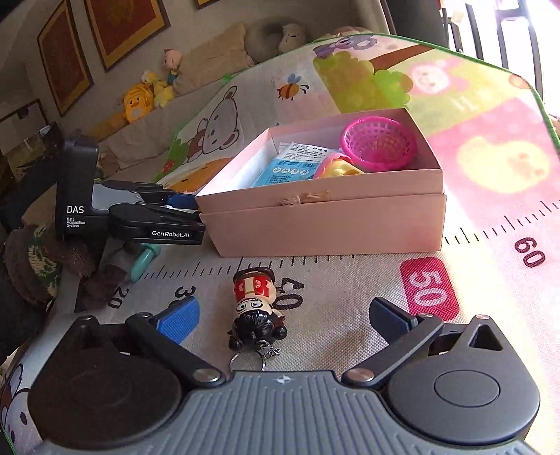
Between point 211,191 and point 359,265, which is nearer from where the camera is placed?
point 359,265

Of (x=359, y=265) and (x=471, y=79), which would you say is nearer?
(x=359, y=265)

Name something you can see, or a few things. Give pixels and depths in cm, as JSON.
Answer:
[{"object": "doll keychain", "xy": [257, 308], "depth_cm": 15.4}, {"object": "pink basket", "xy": [380, 144], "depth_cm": 25.0}, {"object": "printed ruler strip", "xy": [434, 291], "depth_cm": 15.2}, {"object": "pink cardboard box", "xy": [326, 224], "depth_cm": 18.9}, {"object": "blue-white packet", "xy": [284, 168], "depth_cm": 26.1}]

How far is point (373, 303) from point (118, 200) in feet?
0.758

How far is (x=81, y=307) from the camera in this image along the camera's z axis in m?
0.206

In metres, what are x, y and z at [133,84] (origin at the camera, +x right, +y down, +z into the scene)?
(-1.060, -1.079, 1.378)

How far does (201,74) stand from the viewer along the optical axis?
3.664ft

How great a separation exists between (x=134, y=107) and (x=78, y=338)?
1841mm

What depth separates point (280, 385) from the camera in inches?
2.01

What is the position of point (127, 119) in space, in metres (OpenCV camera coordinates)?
(-1.069, -0.804, 1.422)

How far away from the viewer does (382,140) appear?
0.249m

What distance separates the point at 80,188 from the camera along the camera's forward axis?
15.2 cm

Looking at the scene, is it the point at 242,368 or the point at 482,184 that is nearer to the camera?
the point at 242,368

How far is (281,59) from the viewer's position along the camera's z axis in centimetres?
57.9

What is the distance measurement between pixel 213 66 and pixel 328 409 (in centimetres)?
144.0

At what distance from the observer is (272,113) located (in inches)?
21.66

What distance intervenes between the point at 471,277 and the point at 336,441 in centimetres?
16.6

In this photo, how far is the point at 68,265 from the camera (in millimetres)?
172
